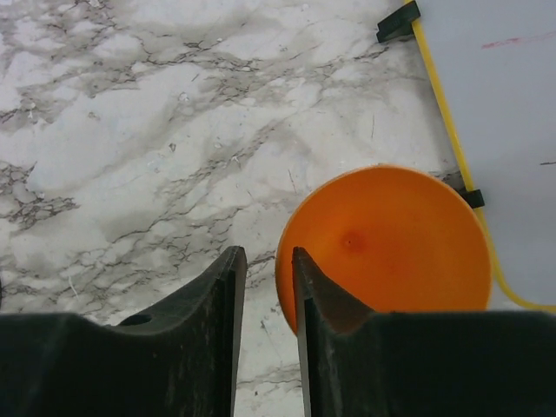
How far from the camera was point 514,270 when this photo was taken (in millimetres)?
250

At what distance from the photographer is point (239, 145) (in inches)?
11.81

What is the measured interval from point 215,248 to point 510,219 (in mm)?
234

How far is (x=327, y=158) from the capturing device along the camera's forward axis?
0.969 ft

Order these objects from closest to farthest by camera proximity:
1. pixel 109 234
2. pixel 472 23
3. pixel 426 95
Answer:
pixel 472 23 → pixel 426 95 → pixel 109 234

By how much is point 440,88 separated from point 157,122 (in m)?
0.239

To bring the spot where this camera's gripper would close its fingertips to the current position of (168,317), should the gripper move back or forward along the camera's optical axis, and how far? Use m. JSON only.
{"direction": "back", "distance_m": 0.076}

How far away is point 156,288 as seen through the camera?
1.008 ft

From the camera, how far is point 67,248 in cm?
31.2

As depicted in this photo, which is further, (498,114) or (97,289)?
(97,289)

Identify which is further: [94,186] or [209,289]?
[94,186]

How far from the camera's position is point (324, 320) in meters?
0.070

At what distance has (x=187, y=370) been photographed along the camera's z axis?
0.062 metres

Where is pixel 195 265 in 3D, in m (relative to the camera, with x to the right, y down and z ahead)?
(-0.076, 0.049, 0.304)

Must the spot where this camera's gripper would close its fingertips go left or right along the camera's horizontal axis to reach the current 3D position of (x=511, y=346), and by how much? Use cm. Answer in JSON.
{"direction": "right", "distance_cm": 2.7}

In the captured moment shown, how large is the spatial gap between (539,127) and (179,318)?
0.829 feet

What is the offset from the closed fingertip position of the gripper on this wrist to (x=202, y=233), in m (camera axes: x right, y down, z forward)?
(-0.063, 0.000, 0.154)

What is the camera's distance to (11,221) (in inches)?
12.39

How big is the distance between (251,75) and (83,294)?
0.824ft

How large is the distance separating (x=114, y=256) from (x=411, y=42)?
32.3cm

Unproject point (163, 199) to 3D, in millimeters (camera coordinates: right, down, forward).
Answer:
(-105, -10, 305)

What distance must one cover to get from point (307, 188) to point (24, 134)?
267mm

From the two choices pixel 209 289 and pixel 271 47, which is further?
pixel 271 47

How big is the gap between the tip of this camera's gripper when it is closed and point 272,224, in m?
0.151

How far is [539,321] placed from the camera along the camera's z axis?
3.3 centimetres

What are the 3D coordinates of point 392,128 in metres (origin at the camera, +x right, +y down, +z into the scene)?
(0.096, -0.071, 0.291)

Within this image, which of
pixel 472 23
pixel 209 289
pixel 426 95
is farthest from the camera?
pixel 426 95
